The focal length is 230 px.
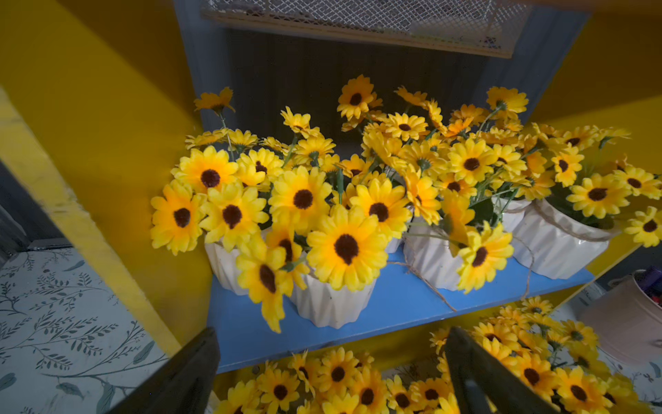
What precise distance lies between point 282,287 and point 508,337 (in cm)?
26.3

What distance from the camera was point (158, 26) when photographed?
163 millimetres

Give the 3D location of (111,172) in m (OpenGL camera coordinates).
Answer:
(-0.098, 0.014, -0.103)

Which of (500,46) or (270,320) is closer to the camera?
(270,320)

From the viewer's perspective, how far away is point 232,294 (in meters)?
0.24

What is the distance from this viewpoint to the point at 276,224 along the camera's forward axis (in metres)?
0.13

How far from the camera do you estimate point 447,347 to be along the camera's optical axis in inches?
3.73

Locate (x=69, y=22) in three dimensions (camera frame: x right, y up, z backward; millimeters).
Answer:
(-98, 64, -86)

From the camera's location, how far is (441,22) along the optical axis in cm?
28.2

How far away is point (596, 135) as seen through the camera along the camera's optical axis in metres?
0.24

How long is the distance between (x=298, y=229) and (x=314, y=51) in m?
0.35

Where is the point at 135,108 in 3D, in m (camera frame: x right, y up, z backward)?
(-0.107, 0.050, -0.126)

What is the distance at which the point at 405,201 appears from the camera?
13.7 cm

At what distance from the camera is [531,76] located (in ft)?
1.59

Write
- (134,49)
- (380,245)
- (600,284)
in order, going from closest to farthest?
(380,245), (134,49), (600,284)

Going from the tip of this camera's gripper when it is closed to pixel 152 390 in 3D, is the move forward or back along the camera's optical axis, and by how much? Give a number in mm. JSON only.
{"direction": "back", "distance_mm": 31}

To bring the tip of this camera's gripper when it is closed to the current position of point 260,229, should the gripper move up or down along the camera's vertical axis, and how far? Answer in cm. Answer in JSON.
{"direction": "up", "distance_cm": 3.7}

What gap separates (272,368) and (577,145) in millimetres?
375

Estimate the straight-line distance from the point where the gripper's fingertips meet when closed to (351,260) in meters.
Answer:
0.03

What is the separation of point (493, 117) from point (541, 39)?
0.37m

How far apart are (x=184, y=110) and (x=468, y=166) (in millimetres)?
253

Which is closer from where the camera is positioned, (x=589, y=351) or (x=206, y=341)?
(x=206, y=341)

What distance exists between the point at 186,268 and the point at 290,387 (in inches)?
4.84

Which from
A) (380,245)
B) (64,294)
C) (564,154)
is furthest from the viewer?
(64,294)

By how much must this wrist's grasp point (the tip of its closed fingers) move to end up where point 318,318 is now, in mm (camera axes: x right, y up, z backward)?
(-12, -48, -123)

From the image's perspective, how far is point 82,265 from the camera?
0.40m
